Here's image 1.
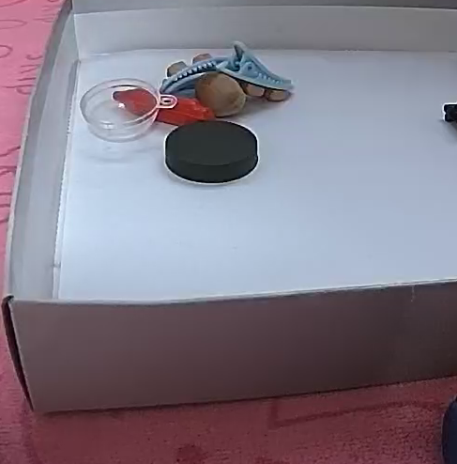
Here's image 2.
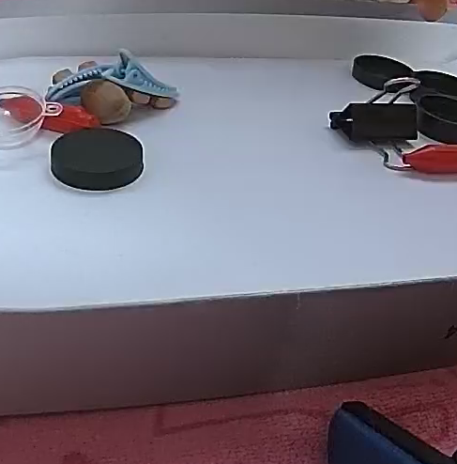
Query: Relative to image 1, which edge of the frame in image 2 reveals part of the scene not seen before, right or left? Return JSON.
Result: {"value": "right"}
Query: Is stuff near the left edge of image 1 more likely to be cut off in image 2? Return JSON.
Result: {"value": "yes"}
